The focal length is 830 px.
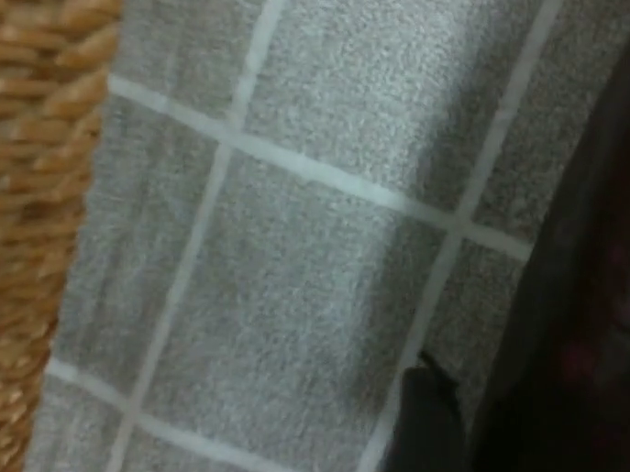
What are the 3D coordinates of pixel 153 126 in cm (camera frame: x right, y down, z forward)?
(-2.6, -1.8, 13.6)

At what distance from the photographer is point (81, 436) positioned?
0.476 ft

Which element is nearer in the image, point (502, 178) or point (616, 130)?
point (616, 130)

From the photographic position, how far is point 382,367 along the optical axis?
136 mm

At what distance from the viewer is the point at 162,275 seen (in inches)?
5.48

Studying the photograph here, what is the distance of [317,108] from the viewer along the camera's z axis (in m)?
0.132

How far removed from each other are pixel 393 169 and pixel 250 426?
50 mm

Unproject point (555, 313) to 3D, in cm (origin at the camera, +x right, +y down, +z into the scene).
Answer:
(3.1, 1.0, 10.6)

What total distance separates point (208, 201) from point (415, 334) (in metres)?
0.040

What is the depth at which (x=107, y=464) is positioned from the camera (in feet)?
0.476

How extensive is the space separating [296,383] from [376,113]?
0.047m

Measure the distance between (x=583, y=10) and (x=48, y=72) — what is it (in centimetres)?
7.8

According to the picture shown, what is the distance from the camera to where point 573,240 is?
0.344ft

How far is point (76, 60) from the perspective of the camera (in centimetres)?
12.0

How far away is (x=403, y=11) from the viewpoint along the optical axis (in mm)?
128

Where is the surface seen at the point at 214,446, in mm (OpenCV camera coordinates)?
(-17, 36, 142)

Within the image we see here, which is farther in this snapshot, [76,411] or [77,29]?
[76,411]

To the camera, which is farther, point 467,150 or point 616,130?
point 467,150

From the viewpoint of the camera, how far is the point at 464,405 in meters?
0.134

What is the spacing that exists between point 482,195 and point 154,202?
0.054m

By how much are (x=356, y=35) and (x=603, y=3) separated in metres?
0.037
